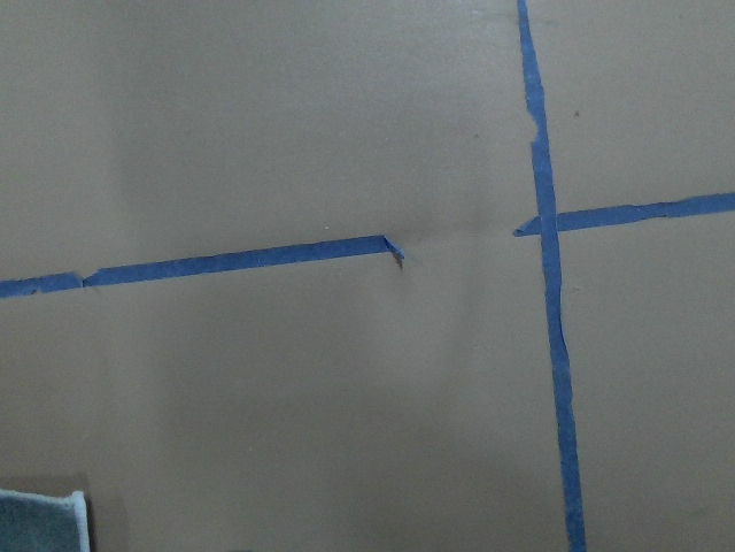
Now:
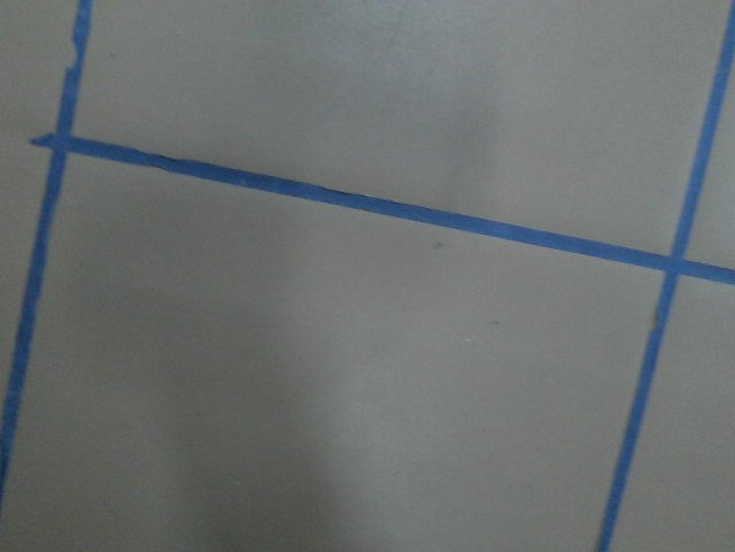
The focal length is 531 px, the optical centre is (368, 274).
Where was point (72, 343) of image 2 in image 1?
[620, 435]
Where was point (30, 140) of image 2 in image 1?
[515, 232]
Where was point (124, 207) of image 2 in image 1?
[635, 271]
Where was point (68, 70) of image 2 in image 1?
[533, 145]
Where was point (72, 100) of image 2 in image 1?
[548, 175]
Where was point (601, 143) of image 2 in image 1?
out of view
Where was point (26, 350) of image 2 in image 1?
[573, 457]
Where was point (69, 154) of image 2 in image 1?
[560, 234]
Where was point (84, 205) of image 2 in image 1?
[591, 283]
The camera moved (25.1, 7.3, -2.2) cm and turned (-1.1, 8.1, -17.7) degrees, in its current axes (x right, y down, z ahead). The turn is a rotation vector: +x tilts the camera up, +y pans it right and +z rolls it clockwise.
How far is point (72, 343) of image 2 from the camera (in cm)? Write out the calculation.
Same point in image 1: (620, 435)
Lens distortion: small
Without the rotation = (620, 435) rotated by (1.1, -8.1, 17.7) degrees = (478, 471)
Shift in x = 478 - 72 = 406 px
Pixels from centre = 478 - 368 = 110 px
Depth = (focal length * move right - pixels from centre * move ahead) / shift = (531 * 25.1 - 110 * (-2.2)) / 406 = (13328.1 - (-242)) / 406 = 13570.1 / 406 = 33.4 cm
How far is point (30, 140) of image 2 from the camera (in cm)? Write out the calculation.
Same point in image 1: (515, 232)
Lens distortion: small
Without the rotation = (515, 232) rotated by (1.1, -8.1, 17.7) degrees = (445, 257)
Shift in x = 445 - 30 = 415 px
Pixels from centre = 445 - 368 = 77 px
Depth = (focal length * move right - pixels from centre * move ahead) / shift = (531 * 25.1 - 77 * (-2.2)) / 415 = (13328.1 - (-169.4)) / 415 = 13497.5 / 415 = 32.5 cm
